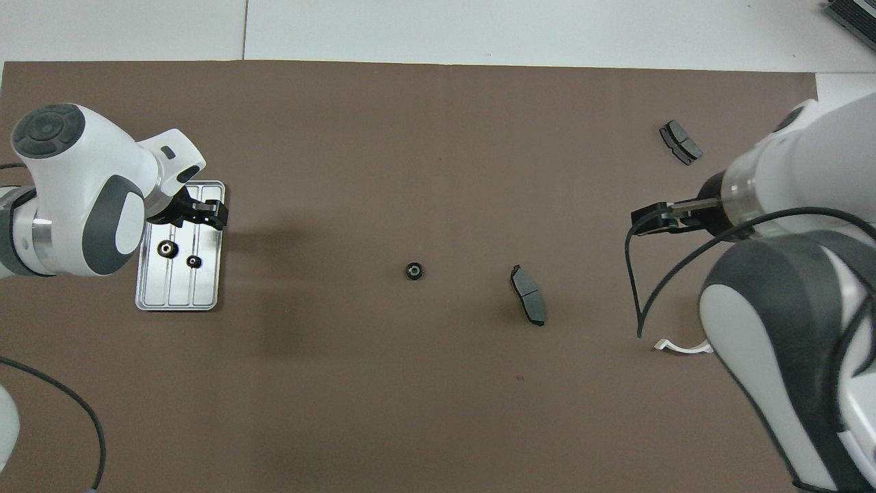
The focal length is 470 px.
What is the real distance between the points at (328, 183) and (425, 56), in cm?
32.0
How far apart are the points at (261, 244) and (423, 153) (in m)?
0.35
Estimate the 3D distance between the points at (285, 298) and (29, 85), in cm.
67.4
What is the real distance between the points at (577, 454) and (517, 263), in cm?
35.6
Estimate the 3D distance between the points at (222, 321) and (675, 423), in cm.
83.9
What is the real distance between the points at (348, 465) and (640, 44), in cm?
97.7
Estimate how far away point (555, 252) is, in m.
0.88
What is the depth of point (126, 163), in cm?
55.4
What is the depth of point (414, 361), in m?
0.85
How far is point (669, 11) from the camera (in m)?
0.96
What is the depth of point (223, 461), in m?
0.82
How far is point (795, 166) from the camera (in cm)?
31.3
